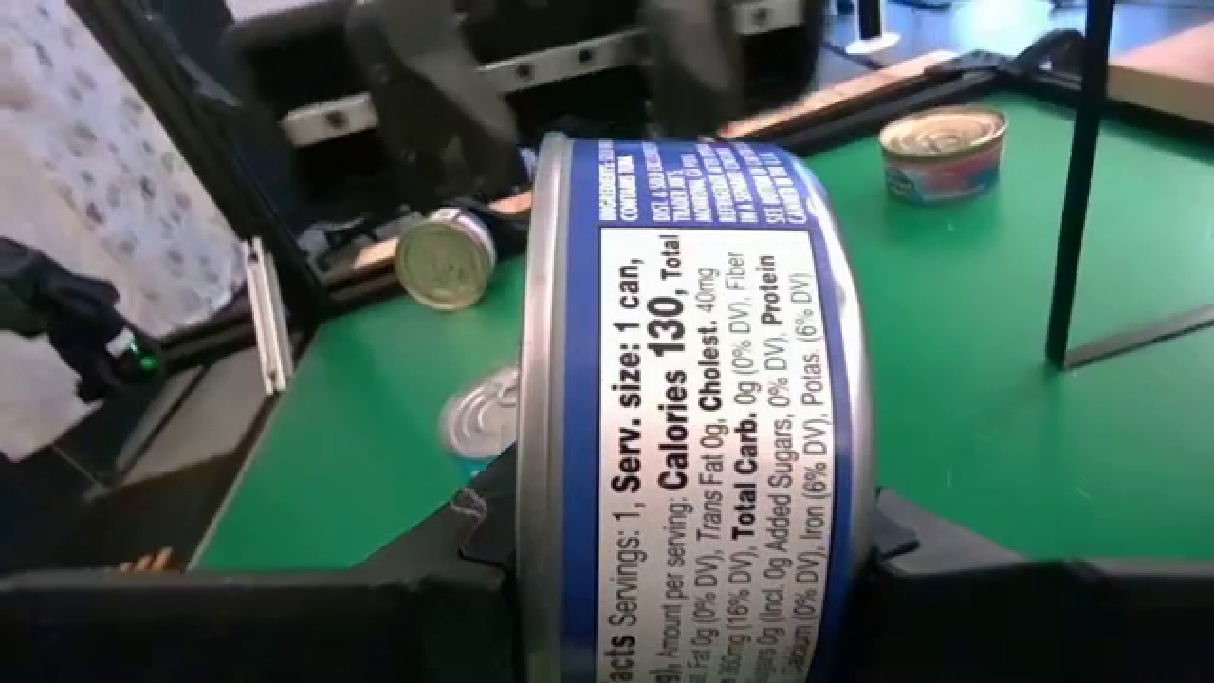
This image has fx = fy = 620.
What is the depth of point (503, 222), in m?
0.607
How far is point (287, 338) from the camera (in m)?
0.586
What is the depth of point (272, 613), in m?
0.034
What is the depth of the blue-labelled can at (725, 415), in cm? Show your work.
Actual span ≈ 3.2 cm
Opposite edges: (524, 409), (870, 421)
Span in the image = √((870 − 524)² + (421 − 409)²) = 346 px
Distance from the camera = focal length × actual span / span in the image = 620 × 3.2 / 346 = 5.7 cm
